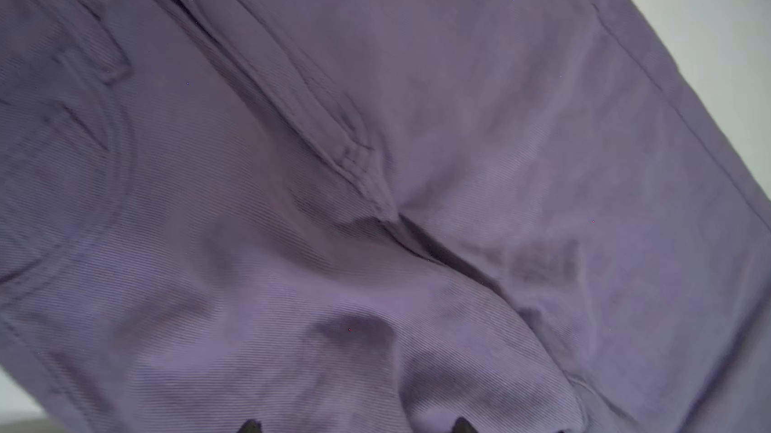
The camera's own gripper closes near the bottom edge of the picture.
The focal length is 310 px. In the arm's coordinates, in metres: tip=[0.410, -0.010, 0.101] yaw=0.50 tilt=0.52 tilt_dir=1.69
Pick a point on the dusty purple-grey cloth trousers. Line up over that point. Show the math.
Dusty purple-grey cloth trousers: pixel (353, 217)
Where the gripper would land: (323, 352)
Gap right in the picture: about 0.017 m
Gap up in the picture: about 0.074 m
Picture right, in the arm's axes = (cos(yaw), sin(yaw)) = (cos(0.50), sin(0.50)) = (0.878, 0.479)
Picture up, in the arm's axes = (-sin(yaw), cos(yaw)) = (-0.479, 0.878)
Move = gap right * picture right + gap up * picture up = 0.017 * (0.878, 0.479) + 0.074 * (-0.479, 0.878) = (-0.021, 0.073) m
New position = tip + move = (0.410, -0.010) + (-0.021, 0.073) = (0.389, 0.063) m
Length of the move = sqrt((-0.021)^2 + 0.073^2) = 0.076 m
Lined up before moving (within 0.02 m)? 0.076 >= 0.02, so no
